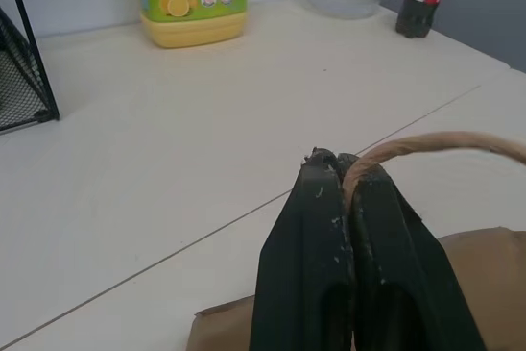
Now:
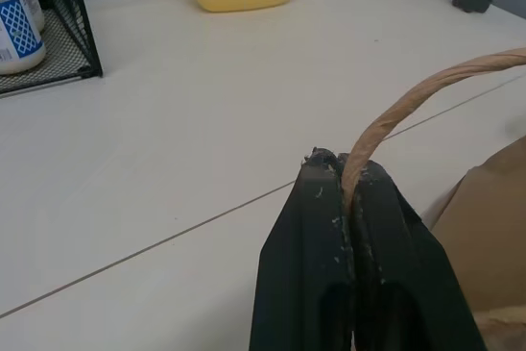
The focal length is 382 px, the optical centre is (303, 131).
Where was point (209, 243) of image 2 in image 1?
[170, 278]
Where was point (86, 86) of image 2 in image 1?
[44, 129]
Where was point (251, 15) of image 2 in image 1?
[206, 50]
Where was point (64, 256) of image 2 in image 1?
[28, 303]
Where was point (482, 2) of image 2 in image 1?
[422, 28]
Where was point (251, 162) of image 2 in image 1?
[208, 196]
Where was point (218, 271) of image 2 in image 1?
[179, 304]
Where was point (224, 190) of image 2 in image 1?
[183, 226]
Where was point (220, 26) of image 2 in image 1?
[175, 62]
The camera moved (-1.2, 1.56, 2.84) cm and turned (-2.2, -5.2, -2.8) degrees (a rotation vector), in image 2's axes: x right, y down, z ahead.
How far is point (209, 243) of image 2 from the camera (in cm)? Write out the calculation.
Match in image 1: (170, 278)
Lens distortion: small
With the camera's turn undone = (170, 278) rotated by (2.2, 5.2, 2.8) degrees = (203, 252)
Parallax in y = 252 - 243 = 9 px, too small to triangulate
Depth ~ 23.9 cm
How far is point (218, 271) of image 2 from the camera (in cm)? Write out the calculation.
Match in image 1: (179, 304)
Lens distortion: small
With the camera's turn undone = (179, 304) rotated by (2.2, 5.2, 2.8) degrees = (210, 277)
Parallax in x = 210 - 218 = -8 px, too small to triangulate
Depth ~ 22.6 cm
